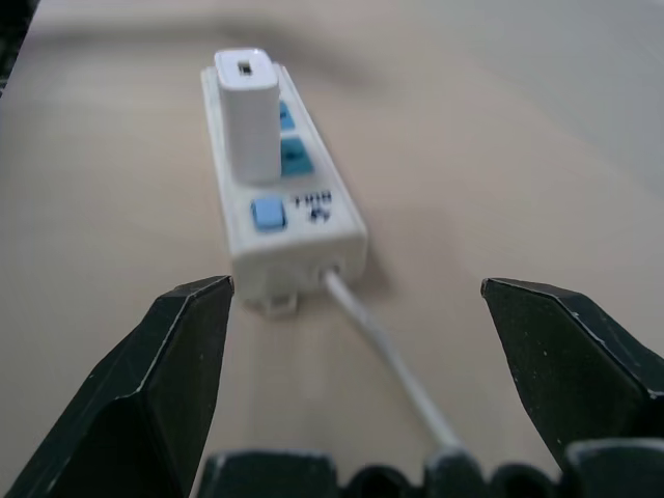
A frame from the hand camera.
Distance of point (252, 58) from the lens? 17.9 cm
How far does point (121, 408) lie from the point of view of this shot? 5.7 cm
Point (299, 299) or point (289, 103), which one's closer? point (299, 299)
Estimate how far point (257, 319) lies from point (121, 408) in the physical scene. 12.8 cm
depth check: point (572, 305) vs point (272, 191), which is farther point (272, 191)
What depth does the camera see point (257, 319) at? 18.5 cm
